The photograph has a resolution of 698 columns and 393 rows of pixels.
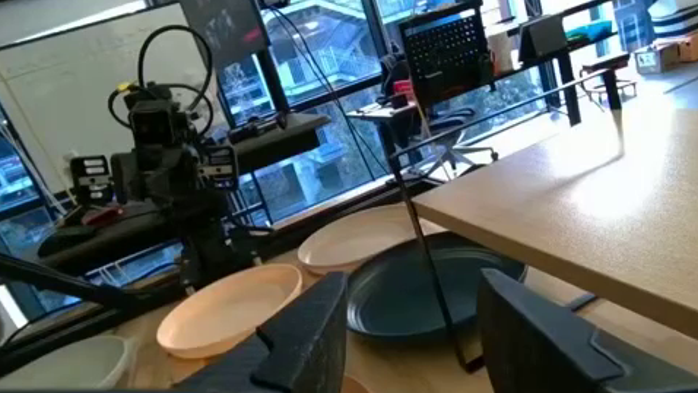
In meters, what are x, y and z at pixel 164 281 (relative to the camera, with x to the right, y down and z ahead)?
(-0.299, 0.139, 0.779)

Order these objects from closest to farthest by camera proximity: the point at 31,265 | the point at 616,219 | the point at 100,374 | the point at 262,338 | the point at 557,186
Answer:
the point at 262,338 < the point at 616,219 < the point at 557,186 < the point at 100,374 < the point at 31,265

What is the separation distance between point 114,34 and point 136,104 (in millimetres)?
2332

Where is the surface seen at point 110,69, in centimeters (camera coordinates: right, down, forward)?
(-126.7, -67.4, 258.1)

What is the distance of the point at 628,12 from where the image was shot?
4.208 meters

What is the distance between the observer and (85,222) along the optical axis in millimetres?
1129

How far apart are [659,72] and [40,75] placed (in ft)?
16.283

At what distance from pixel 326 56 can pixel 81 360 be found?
3386 millimetres

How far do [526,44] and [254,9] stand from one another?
80.58 inches

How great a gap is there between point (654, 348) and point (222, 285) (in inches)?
20.87

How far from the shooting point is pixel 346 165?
3.594m

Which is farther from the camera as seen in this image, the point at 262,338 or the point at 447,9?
the point at 447,9

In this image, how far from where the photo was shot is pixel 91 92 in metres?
2.562

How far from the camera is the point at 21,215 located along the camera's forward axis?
10.880 ft

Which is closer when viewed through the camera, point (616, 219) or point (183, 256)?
point (616, 219)

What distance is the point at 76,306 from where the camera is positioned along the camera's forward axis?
0.793 m

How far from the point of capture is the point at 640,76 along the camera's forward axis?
14.408 ft

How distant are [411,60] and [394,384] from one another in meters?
2.095

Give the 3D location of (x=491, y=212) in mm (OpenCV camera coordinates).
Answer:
(82, 9, 267)

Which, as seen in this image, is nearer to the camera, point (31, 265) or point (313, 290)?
point (313, 290)

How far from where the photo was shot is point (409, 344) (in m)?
0.428

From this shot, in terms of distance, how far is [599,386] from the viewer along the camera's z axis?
2.25 inches

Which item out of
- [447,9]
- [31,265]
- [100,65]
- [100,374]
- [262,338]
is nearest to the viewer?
[262,338]
